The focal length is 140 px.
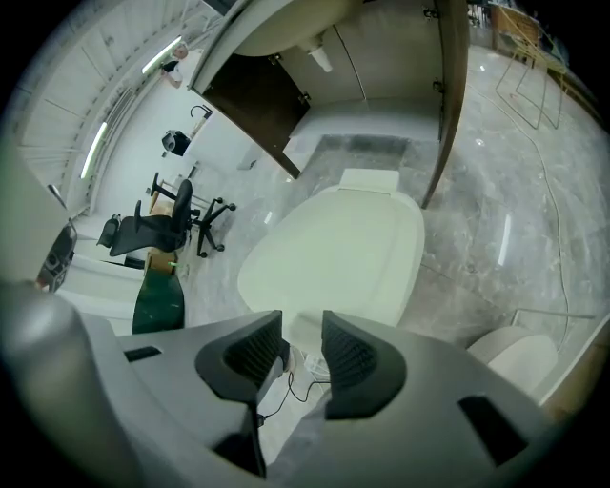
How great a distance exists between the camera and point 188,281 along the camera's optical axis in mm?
1521

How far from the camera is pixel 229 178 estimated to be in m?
1.547

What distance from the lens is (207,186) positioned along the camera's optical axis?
203.1 centimetres

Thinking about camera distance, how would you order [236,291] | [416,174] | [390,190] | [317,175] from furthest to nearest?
[236,291] > [317,175] > [416,174] > [390,190]

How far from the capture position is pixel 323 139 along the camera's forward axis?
2.894 ft

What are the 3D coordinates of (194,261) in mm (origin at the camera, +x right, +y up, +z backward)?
(-1397, -258, -1517)

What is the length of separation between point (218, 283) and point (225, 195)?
0.965 meters

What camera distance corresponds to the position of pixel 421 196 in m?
0.501

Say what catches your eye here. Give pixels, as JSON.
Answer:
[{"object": "dark desk", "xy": [262, 100]}]

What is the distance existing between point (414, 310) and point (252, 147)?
2018 millimetres

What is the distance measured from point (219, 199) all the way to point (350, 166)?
1394mm

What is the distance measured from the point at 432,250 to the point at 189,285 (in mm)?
2301

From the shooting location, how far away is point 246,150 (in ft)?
4.910

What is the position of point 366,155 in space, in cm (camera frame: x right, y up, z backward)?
(32.5, 46.4, -68.1)

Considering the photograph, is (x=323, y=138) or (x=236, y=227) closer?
(x=323, y=138)

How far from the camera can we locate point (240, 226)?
1117 millimetres

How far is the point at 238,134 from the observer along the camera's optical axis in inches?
53.01

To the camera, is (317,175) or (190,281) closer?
(317,175)
